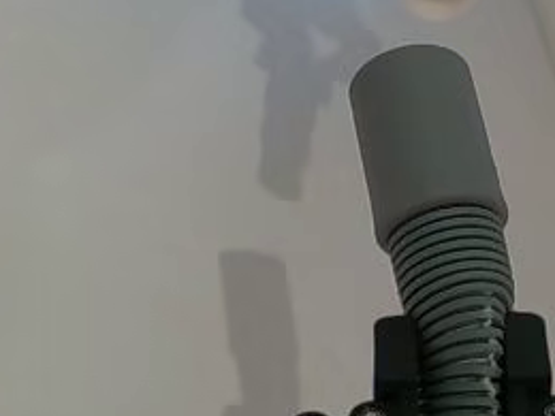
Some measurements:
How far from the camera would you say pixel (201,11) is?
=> 0.444 m.
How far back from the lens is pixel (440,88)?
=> 0.192 m.
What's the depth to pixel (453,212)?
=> 0.176 m.
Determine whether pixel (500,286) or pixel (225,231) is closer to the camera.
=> Pixel (500,286).
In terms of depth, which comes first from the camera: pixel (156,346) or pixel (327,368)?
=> Pixel (156,346).
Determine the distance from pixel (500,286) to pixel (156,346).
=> 0.161 m.
